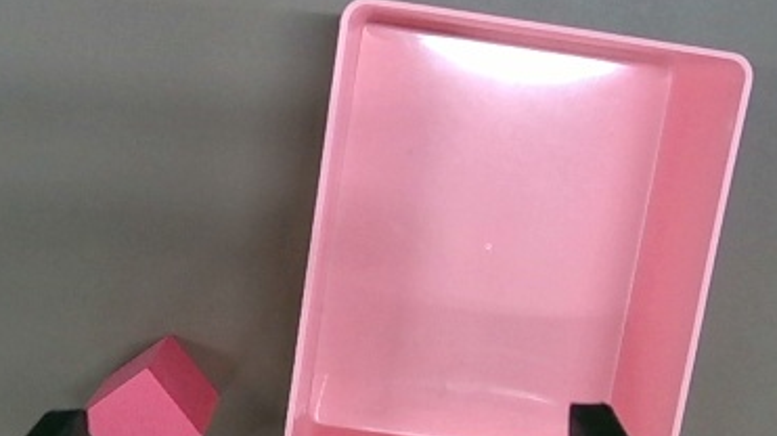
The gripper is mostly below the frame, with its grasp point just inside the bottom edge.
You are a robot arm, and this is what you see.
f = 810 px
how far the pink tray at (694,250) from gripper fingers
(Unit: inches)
15.5
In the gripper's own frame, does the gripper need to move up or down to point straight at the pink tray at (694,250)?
down
